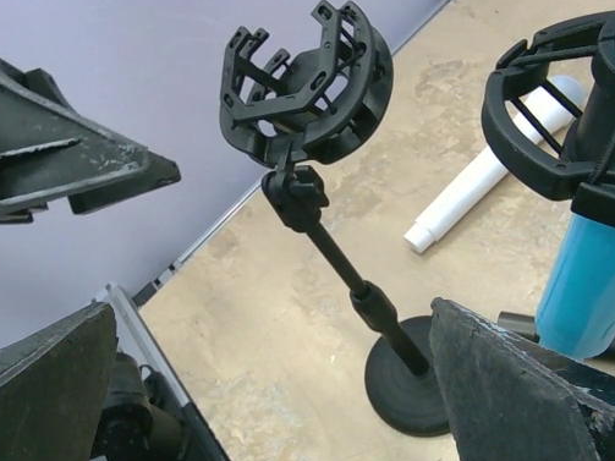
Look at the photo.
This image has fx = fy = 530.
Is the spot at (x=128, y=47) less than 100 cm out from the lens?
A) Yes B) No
A)
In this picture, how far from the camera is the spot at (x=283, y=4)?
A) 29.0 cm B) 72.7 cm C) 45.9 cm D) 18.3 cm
B)
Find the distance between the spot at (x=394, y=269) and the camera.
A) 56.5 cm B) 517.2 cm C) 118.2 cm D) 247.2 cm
A)
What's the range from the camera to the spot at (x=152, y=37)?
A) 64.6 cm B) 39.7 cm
A)
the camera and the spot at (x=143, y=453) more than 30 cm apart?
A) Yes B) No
A)
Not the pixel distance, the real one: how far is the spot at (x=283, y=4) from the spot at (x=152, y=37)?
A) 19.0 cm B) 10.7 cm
A)
